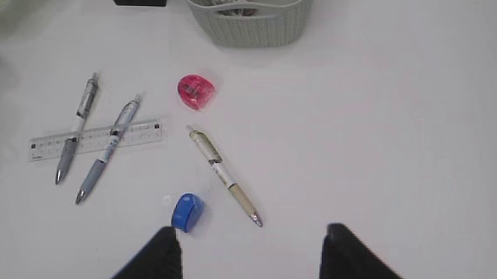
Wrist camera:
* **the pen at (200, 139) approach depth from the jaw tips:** 36 cm
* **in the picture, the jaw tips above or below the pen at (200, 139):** Below
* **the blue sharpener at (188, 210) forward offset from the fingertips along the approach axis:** 27 cm
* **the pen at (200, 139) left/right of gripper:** Left
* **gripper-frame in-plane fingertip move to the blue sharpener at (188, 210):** 6 cm left, 17 cm down
